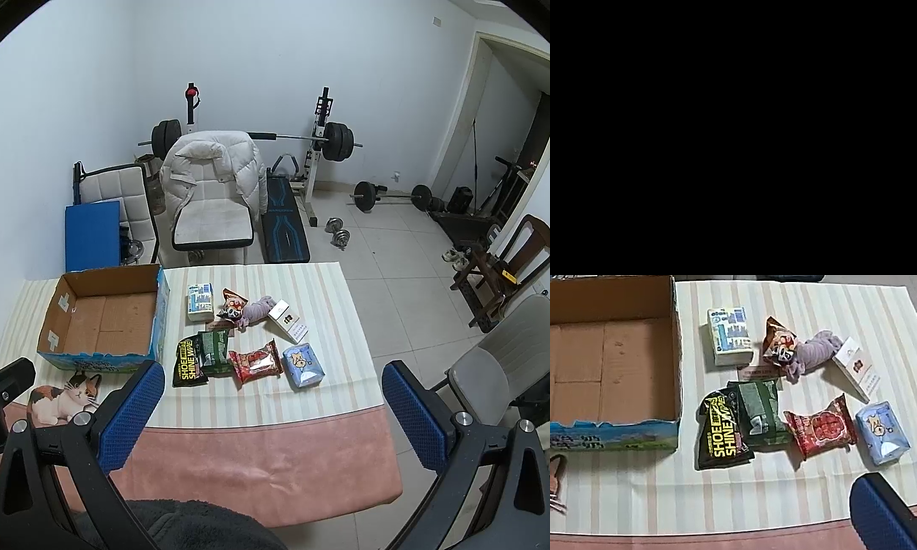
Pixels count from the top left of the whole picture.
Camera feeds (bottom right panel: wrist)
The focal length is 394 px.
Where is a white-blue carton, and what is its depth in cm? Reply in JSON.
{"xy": [728, 336], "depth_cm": 61.1}
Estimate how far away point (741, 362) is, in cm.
62.5
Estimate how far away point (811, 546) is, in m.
0.483
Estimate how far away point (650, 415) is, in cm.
58.1
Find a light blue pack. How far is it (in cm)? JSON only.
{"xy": [881, 431], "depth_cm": 54.4}
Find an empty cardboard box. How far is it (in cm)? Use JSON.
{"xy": [570, 367], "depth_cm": 61.6}
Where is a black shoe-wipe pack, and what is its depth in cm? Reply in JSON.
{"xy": [722, 441], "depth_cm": 54.7}
